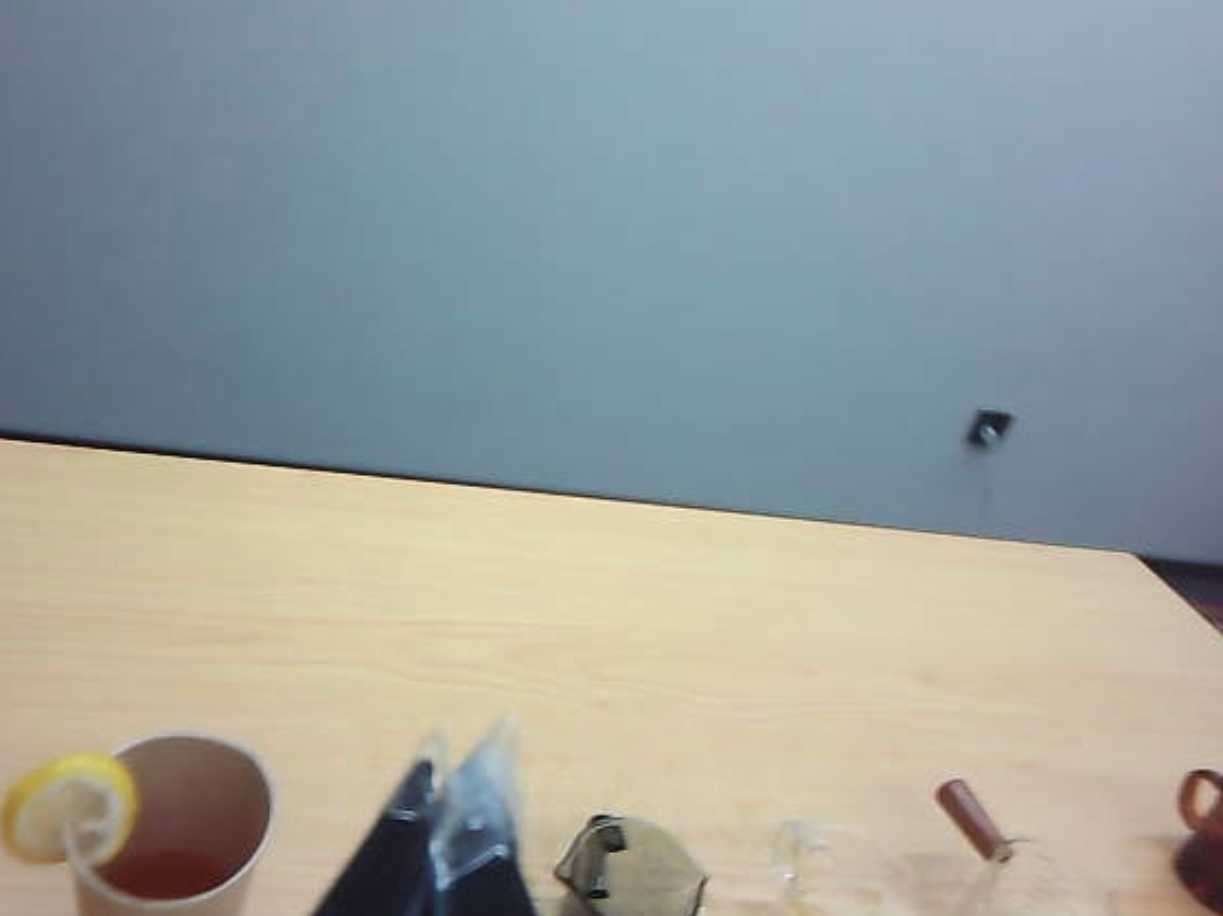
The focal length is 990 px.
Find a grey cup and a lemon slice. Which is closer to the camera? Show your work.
Grey cup: pixel (632, 871), depth ≈ 46.3 cm
Lemon slice: pixel (66, 809), depth ≈ 35.6 cm
Depths: 35.6 < 46.3
Answer: lemon slice
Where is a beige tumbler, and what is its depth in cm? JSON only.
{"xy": [172, 840], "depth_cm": 41.2}
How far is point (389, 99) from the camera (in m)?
1.686
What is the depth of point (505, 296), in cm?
188.2
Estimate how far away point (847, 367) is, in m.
2.069
